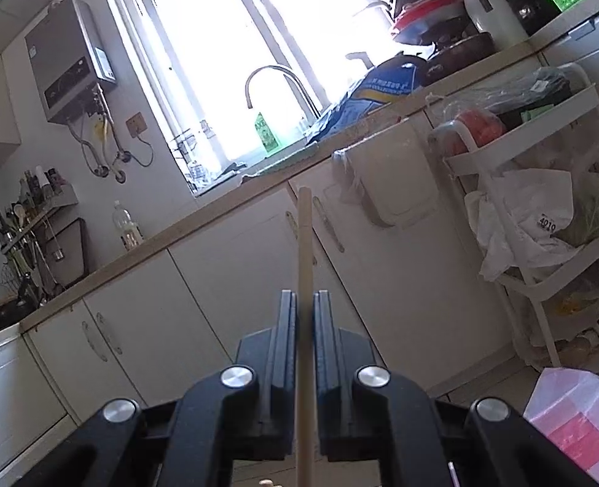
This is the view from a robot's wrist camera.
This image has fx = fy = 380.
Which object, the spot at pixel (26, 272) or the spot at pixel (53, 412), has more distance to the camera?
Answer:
The spot at pixel (26, 272).
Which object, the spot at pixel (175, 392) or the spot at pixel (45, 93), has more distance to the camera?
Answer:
The spot at pixel (45, 93).
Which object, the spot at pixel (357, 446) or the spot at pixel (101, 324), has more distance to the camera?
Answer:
The spot at pixel (101, 324).
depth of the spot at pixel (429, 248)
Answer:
About 0.83 m.
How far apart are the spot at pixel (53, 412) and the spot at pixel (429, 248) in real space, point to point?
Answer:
About 1.33 m.
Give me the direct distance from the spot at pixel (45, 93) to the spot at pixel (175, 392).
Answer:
About 1.39 m.
